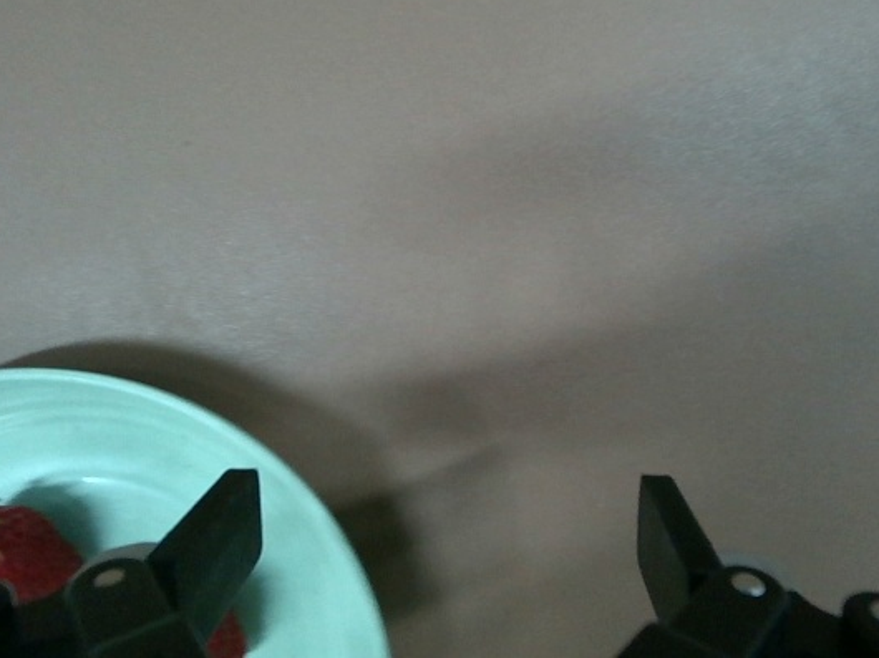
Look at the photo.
### Where does the red strawberry seen at [5, 542] sit relative to the end effector, in its frame, along all three axes (centimetres)?
left 12.5 centimetres; down 1.6 centimetres; forward 1.2 centimetres

### My hand camera: how far up or down to the mint-green plate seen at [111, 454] from my aim (centimetres)?
up 0.2 centimetres

### Compute the distance along the gripper's forward axis from the finger tips to the mint-green plate. Measure in centimetres.
around 3.1 centimetres

### Lateral shift needed to align the end effector with the mint-green plate (centimetres)?
left 10.6 centimetres

